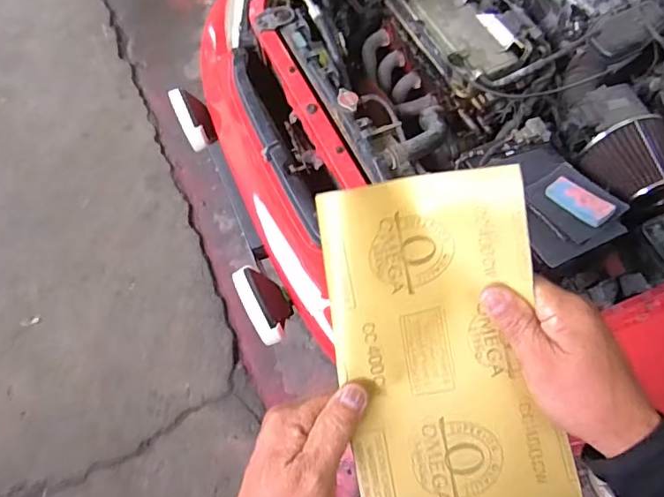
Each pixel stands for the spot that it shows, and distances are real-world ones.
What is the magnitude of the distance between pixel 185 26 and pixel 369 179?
5.083ft

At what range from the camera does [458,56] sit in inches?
43.06

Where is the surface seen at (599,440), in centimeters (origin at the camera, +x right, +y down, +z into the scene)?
(15.9, 11.4, 30.2)

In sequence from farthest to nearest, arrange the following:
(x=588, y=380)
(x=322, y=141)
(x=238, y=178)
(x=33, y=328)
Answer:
(x=33, y=328) > (x=238, y=178) > (x=322, y=141) > (x=588, y=380)

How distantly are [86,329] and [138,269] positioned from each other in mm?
221

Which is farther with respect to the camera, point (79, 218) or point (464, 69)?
point (79, 218)

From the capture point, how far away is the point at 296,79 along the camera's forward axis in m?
1.137

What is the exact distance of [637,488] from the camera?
0.302 metres

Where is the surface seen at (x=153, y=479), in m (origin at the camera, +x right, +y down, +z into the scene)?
(-0.427, 0.553, 1.274)

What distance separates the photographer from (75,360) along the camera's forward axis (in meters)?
1.428

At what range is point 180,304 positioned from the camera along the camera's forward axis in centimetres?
150.9

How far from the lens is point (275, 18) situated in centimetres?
120.5

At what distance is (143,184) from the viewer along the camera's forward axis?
176.6 cm

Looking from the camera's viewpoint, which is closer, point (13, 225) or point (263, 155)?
point (263, 155)

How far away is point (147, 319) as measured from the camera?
1488mm

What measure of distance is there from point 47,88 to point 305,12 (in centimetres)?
124.7

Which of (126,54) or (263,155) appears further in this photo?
(126,54)

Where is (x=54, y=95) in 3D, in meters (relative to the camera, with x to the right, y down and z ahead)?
(-1.034, -0.573, 1.935)

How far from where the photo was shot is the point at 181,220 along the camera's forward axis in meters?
1.678

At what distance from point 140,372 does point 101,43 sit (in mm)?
1425

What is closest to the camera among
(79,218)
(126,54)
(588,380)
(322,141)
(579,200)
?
(588,380)

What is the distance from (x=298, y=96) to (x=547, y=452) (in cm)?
93.9

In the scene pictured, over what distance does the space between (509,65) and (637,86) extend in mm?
263
